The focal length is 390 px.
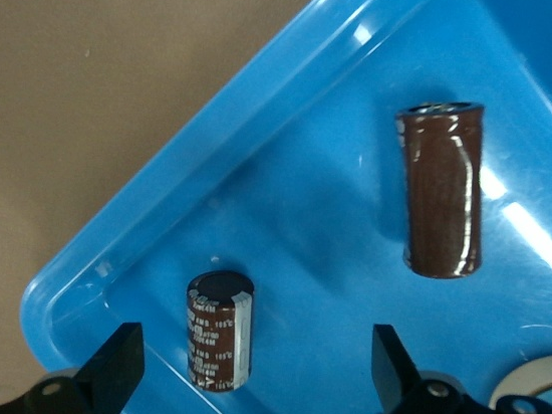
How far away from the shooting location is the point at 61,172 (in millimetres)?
182

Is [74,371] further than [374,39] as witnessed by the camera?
Yes

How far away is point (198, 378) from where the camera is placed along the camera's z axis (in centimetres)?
17.3

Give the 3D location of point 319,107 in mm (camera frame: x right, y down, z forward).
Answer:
(17, -40, 154)

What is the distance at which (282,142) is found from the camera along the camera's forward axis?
161 mm

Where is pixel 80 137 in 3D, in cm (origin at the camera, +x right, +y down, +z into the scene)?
(-8.8, -3.1, 17.5)

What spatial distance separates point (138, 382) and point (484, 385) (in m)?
0.161

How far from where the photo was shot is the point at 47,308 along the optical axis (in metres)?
0.170

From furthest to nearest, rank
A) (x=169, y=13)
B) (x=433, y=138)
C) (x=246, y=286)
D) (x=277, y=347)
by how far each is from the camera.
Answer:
(x=277, y=347), (x=246, y=286), (x=169, y=13), (x=433, y=138)

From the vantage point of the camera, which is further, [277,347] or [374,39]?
[277,347]

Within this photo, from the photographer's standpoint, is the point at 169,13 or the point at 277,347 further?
the point at 277,347

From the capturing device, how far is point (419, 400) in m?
0.101

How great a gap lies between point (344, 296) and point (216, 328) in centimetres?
6.1

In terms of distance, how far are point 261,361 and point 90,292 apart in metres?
0.090

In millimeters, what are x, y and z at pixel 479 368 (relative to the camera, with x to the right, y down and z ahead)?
(98, 78, 186)

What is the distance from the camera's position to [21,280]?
0.677 ft

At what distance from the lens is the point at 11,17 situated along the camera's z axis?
0.529 feet

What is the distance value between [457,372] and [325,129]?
135mm

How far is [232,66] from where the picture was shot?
6.11 inches

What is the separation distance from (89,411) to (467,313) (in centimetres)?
15.7

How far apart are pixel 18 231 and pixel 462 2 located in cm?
22.2

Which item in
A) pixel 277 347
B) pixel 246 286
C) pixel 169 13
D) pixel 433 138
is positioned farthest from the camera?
pixel 277 347

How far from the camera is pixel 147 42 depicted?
15.7 cm
